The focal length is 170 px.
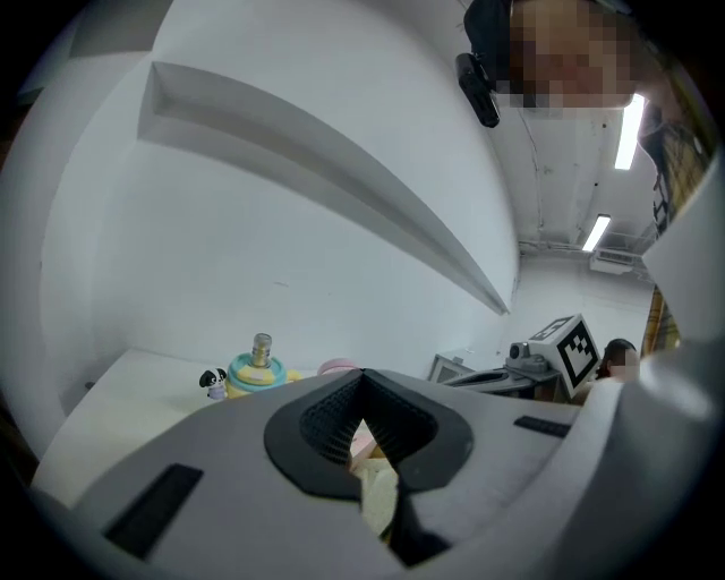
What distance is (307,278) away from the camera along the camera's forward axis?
0.544 meters

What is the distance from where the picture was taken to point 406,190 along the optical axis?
558 millimetres

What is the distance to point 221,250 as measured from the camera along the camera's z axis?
1.248ft

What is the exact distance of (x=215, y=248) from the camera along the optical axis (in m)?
0.370

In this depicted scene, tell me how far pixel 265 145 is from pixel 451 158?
2.870 ft

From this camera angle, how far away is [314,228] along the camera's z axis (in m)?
0.530

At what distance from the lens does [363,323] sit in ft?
2.344

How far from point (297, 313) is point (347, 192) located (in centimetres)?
46.4

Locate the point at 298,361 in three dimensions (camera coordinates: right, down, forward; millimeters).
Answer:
(-226, 264, 558)

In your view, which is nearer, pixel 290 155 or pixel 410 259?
pixel 290 155

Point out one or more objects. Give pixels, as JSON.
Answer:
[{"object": "tissue pack", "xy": [380, 493]}]

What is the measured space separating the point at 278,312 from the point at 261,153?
49.0 centimetres

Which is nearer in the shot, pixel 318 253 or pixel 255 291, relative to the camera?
pixel 255 291

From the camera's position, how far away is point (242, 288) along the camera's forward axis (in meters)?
0.429

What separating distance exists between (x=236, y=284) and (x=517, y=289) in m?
4.942

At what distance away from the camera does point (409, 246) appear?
2.701 feet

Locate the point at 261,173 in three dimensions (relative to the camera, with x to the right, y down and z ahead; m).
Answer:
(-0.295, -0.333, 0.402)
